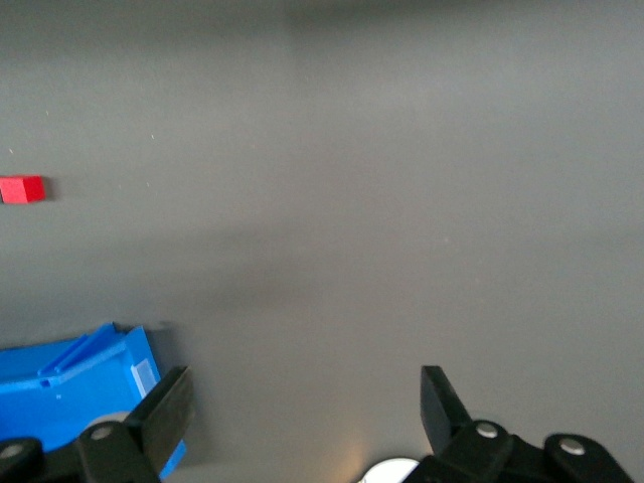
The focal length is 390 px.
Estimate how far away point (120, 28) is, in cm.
50.9
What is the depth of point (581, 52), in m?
0.51
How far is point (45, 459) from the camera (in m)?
0.10
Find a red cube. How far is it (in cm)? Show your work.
Pixel: (22, 189)
Endpoints: (23, 175), (23, 203)
Apparent span = 203 − 175 = 28 px
Actual span ≈ 4.0 cm
Distance from the camera = focal length × actual span ÷ apparent span = 390 × 4.0 ÷ 28 = 55.7 cm
